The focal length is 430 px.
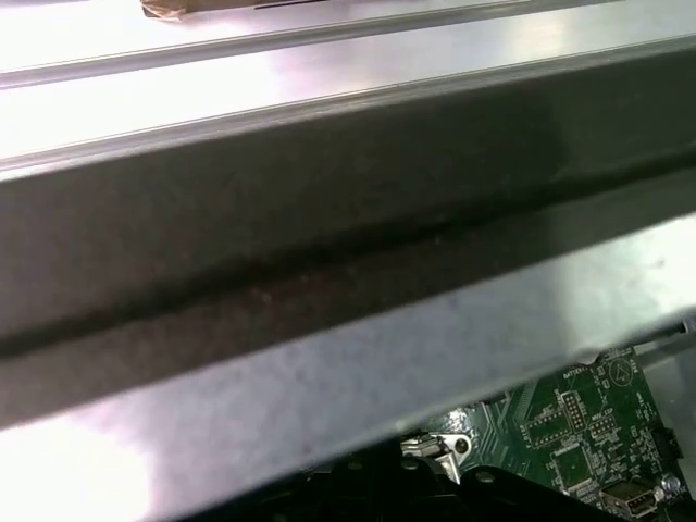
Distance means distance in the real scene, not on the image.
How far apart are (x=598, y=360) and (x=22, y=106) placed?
272 mm

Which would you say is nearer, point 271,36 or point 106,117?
point 106,117

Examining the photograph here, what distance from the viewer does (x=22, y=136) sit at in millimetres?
170

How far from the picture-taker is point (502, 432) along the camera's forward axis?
0.180 m

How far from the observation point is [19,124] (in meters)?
0.172

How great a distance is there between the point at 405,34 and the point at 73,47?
0.156 metres

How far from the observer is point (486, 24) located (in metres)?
0.225

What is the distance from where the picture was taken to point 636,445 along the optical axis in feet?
0.626

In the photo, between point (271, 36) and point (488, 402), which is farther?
point (271, 36)

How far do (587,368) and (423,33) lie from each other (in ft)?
0.597

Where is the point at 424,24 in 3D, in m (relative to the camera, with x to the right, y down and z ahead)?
(0.041, -0.127, 0.223)

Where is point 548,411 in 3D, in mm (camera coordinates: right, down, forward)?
(88, 63, 186)

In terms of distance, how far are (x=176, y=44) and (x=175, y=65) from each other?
0.013 meters

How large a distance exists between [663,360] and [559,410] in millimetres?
78

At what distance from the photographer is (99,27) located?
19.6 cm

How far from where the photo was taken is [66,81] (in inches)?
7.24

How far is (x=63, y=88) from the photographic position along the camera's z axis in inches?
7.16

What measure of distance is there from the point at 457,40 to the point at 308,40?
0.249 ft

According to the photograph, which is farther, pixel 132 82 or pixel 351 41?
pixel 351 41

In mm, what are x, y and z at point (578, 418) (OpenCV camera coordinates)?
(102, 67, 188)

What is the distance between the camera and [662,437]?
0.192m
